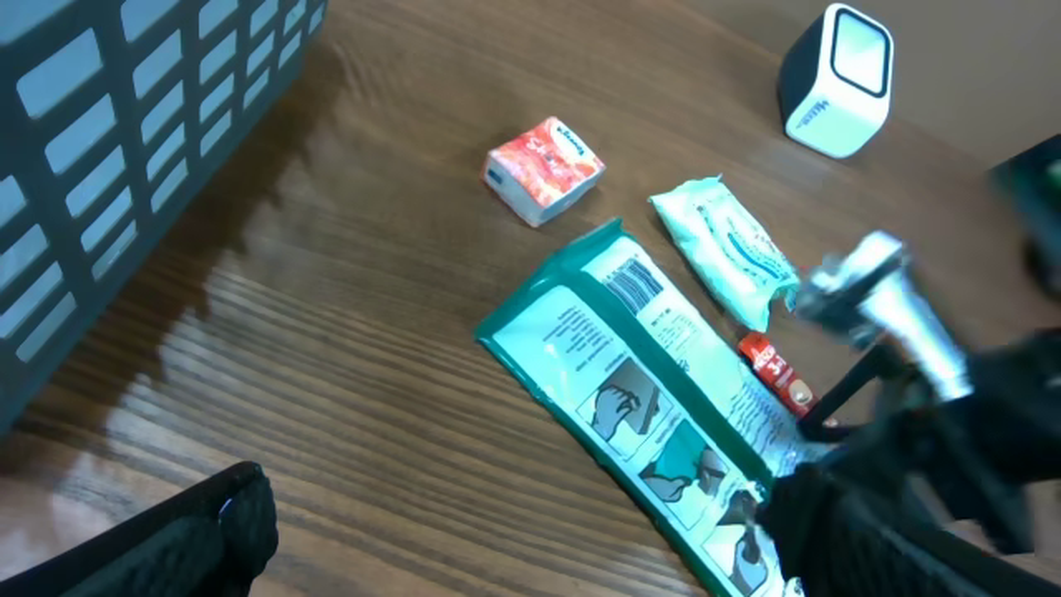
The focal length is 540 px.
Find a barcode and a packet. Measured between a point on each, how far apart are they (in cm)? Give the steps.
Barcode: at (632, 282), depth ≈ 34.7 cm
Packet: at (741, 266), depth ≈ 38.5 cm
Offset across the image ≈ 8.7 cm
Depth offset = 38.5 - 34.7 = 3.8 cm
Straight-line distance = √(offset across the image² + depth offset²) = √(8.7² + 3.8²) = 9.5 cm
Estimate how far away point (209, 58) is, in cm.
21.9
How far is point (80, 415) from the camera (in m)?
0.223
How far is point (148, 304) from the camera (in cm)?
25.3
